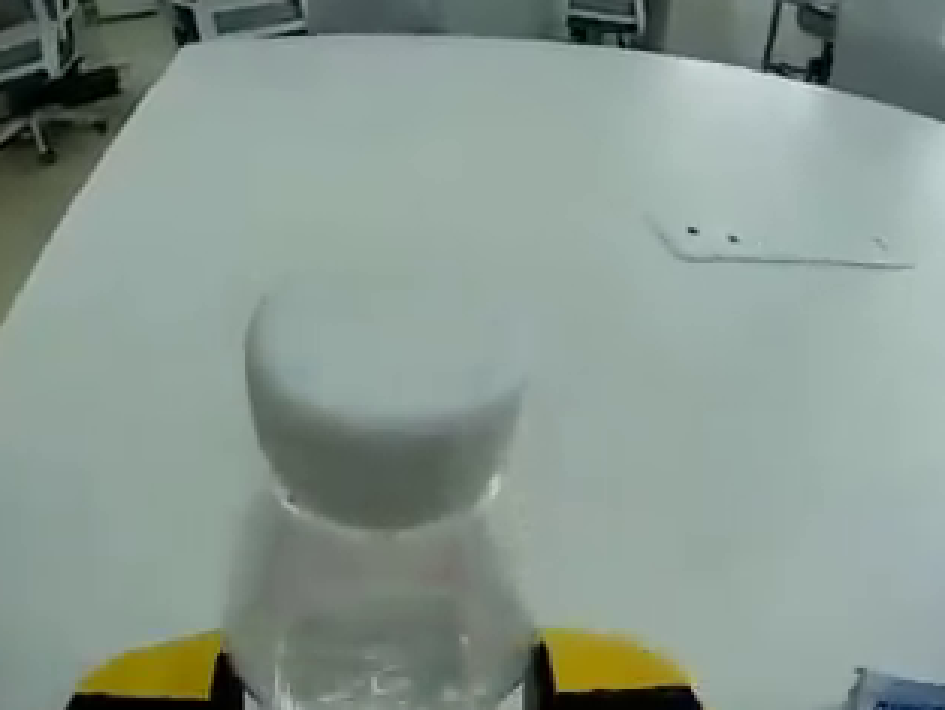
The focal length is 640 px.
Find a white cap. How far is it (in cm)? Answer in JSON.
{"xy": [381, 385], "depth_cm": 6.1}
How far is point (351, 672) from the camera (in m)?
0.08
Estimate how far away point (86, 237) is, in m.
0.42
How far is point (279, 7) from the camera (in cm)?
201.0
